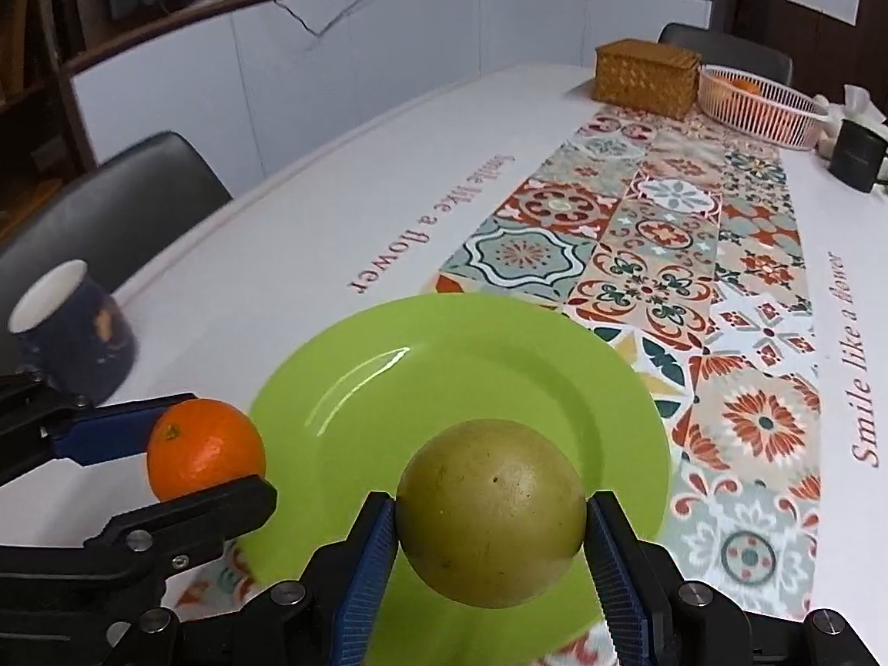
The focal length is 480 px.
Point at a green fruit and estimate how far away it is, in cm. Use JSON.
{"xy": [490, 500], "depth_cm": 9.9}
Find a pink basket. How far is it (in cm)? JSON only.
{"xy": [785, 118], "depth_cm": 56.4}
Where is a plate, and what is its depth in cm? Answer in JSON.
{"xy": [361, 396], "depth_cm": 26.4}
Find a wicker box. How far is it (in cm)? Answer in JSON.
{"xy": [648, 76], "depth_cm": 60.8}
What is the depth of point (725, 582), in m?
0.19
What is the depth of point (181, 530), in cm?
9.6
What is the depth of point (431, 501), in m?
0.10
